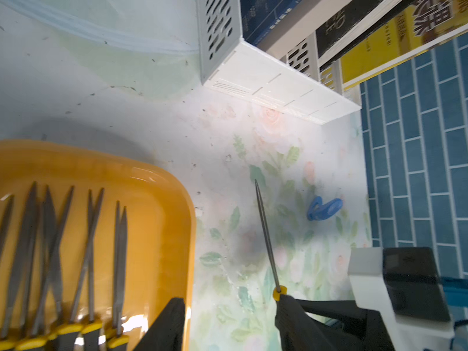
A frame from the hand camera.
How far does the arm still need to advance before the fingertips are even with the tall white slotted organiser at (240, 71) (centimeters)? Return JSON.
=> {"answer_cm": 24.2}
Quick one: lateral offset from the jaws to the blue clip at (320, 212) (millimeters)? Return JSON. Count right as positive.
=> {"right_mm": 183}
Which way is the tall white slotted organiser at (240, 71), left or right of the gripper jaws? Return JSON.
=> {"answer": "right"}
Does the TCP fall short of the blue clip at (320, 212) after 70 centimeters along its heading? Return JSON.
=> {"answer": false}
